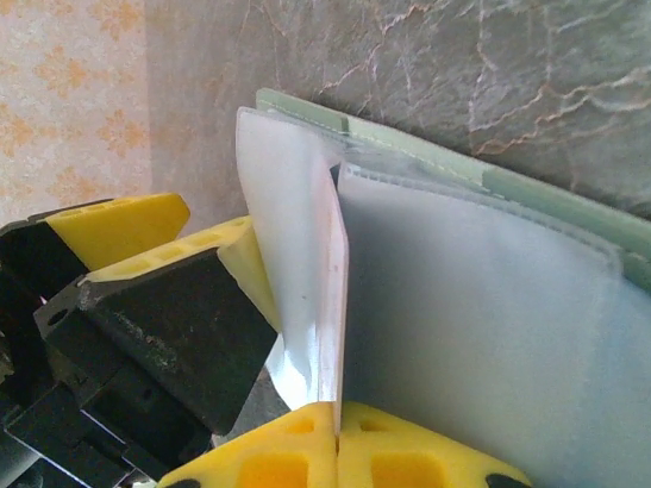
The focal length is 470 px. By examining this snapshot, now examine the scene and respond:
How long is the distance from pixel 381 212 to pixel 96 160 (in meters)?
0.60

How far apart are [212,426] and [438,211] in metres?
0.10

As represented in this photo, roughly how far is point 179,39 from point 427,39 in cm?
30.6

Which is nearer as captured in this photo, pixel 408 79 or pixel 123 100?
pixel 408 79

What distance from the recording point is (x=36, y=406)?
0.13 meters

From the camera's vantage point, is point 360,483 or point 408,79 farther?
point 408,79

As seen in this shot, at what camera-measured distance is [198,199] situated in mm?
315

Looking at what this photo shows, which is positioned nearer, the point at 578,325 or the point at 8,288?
the point at 578,325

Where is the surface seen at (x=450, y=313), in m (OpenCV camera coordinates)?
(0.022, 0.012, 0.080)

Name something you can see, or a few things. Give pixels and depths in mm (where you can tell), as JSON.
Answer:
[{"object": "grey marbled table", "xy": [524, 50], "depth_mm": 67}, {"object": "card holder", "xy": [429, 157], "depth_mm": 88}, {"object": "clear pocket", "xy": [476, 312]}]

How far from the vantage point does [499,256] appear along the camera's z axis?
7.0 centimetres

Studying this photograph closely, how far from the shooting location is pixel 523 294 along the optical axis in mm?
67

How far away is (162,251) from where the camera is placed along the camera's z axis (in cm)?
14.2

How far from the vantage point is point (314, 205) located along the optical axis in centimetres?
11.5

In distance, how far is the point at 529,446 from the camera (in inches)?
2.70

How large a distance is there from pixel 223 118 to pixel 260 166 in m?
0.11

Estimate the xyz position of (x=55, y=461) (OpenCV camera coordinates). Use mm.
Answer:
(-78, 62, 134)

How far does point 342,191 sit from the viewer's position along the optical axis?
10.2 cm
